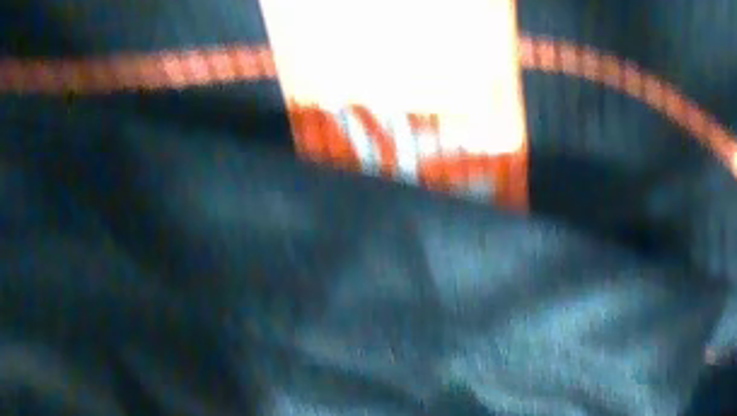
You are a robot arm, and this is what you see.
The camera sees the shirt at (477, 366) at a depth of 93 mm.
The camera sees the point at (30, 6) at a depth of 83 mm.
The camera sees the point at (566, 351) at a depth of 91 mm.
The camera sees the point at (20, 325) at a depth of 93 mm.
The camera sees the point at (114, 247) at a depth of 91 mm.
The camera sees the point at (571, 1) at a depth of 80 mm.
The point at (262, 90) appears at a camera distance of 85 mm.
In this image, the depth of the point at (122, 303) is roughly 93 mm.
